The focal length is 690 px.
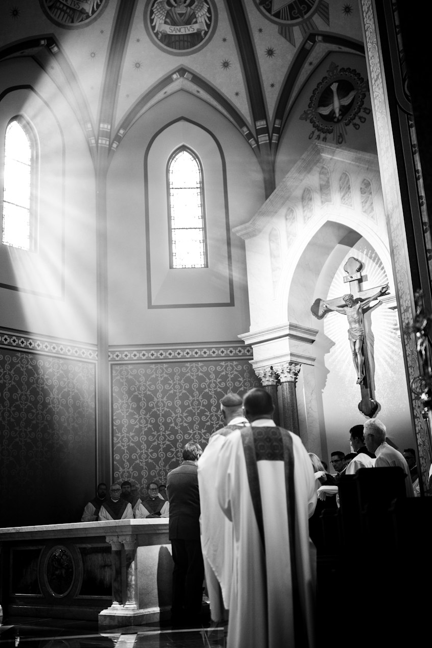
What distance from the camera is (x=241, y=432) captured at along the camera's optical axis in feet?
13.6

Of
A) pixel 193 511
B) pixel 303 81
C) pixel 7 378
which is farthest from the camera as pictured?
pixel 303 81

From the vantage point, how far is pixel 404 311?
588 centimetres

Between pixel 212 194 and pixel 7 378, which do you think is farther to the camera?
pixel 212 194

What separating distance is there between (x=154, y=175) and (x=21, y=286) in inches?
137

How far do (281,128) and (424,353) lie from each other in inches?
388

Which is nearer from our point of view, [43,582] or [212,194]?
[43,582]

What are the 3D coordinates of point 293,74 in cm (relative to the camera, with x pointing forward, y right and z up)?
(1256, 142, 457)

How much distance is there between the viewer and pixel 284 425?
11.0 meters

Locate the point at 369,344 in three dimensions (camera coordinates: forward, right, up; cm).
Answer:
(1109, 246, -32)

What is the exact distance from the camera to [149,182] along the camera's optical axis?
12835 mm

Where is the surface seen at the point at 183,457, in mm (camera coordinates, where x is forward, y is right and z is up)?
(6799, -322, -1308)

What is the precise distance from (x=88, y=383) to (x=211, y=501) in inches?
299

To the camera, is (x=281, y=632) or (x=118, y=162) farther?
(x=118, y=162)

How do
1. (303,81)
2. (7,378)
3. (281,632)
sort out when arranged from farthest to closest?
1. (303,81)
2. (7,378)
3. (281,632)

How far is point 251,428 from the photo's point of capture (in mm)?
4149

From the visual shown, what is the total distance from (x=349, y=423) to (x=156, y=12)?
26.0 feet

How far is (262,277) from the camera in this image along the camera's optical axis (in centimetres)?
1169

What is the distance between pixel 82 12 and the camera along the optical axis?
11738 millimetres

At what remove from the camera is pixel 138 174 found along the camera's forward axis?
42.1 feet

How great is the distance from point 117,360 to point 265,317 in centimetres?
265

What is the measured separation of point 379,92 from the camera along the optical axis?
21.3 ft

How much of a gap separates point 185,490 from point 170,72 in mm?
8822
